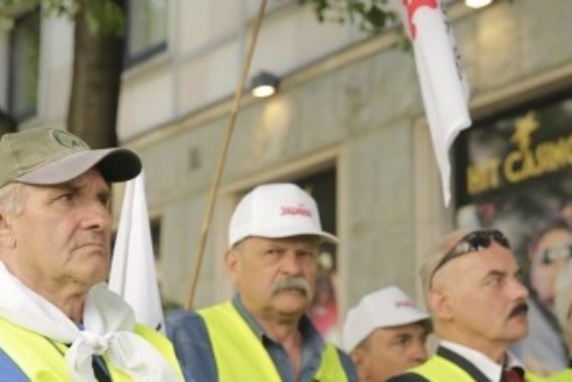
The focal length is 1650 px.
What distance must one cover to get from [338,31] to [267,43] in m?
1.35

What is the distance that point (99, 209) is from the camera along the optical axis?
11.1 ft

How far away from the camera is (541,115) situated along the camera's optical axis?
12667 millimetres

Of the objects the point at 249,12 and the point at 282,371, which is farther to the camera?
the point at 249,12

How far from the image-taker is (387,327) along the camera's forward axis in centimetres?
639

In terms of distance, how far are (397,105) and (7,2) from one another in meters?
3.81

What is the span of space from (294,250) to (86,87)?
184 inches

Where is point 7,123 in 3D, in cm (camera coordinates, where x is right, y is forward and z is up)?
(-160, 949, 39)

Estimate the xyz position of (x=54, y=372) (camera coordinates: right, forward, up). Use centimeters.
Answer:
(-43, 309, -34)

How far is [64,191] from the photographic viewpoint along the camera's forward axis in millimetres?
3364

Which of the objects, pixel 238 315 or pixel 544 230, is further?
pixel 544 230

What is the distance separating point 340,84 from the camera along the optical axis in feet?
47.5

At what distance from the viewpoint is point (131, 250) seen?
526 centimetres

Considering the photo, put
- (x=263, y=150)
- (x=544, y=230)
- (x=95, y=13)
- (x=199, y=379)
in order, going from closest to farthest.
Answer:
(x=199, y=379) → (x=95, y=13) → (x=544, y=230) → (x=263, y=150)

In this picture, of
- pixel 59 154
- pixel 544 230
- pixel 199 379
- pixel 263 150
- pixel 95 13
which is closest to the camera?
pixel 59 154

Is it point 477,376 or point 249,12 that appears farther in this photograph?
point 249,12

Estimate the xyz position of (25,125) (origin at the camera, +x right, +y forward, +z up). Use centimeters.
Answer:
(-307, 1952, 77)

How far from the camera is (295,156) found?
588 inches

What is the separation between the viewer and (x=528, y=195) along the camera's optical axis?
12775mm

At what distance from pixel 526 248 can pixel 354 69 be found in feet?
8.46

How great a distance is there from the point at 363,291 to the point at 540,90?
2.44 metres

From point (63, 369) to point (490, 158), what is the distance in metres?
10.3

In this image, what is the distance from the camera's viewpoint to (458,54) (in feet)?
17.5
